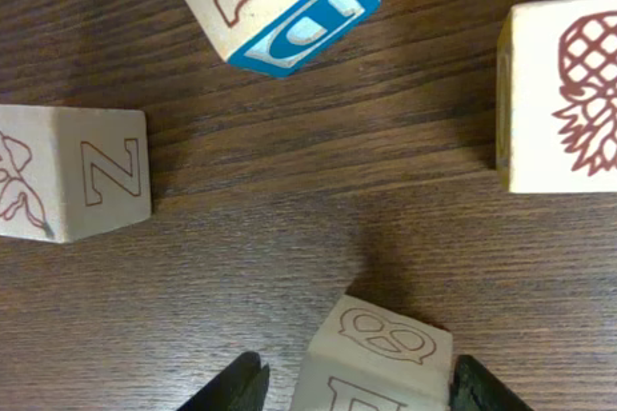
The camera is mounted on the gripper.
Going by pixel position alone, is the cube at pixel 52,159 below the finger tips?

No.

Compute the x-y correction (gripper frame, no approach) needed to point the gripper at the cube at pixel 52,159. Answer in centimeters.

Move 6.6 cm to the left and 4.4 cm up.

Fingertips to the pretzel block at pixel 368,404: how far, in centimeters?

0.9 cm in a straight line.

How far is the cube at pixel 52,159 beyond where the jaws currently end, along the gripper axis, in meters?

0.018 m forward.

